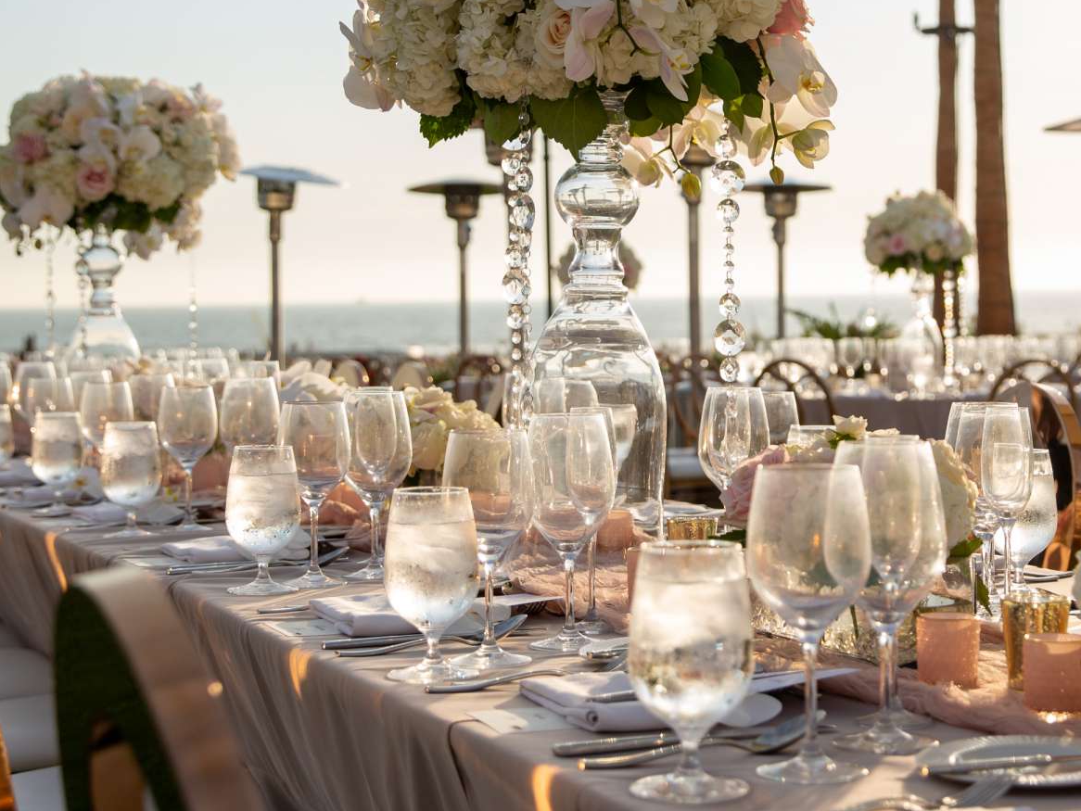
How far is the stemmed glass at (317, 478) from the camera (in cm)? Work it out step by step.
Edge pixels: (312, 401), (324, 587)
Actual span ≈ 27.7 cm
Span in pixels = sqrt((324 - 312)^2 + (587 - 401)^2) = 186 px
Focal length ≈ 1630 px
Distance from the camera = focal length * actual span / span in pixels = 1630 * 27.7 / 186 = 242.7 cm
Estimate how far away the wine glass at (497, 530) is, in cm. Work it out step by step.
Edge pixels: (487, 429), (487, 674)
Actual span ≈ 29.5 cm
Span in pixels = 674 - 429 = 245 px
Distance from the camera = focal length * actual span / span in pixels = 1630 * 29.5 / 245 = 196.3 cm
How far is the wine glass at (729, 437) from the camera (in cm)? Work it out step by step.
Edge pixels: (719, 383), (719, 492)
Actual span ≈ 16.3 cm
Span in pixels = 492 - 383 = 109 px
Distance from the camera = focal length * actual span / span in pixels = 1630 * 16.3 / 109 = 243.8 cm
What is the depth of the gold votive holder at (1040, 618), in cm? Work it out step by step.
Edge pixels: (1021, 587), (1020, 687)
Actual span ≈ 11.1 cm
Span in pixels = sqrt((1021 - 1020)^2 + (687 - 587)^2) = 100 px
Distance from the camera = focal length * actual span / span in pixels = 1630 * 11.1 / 100 = 180.9 cm
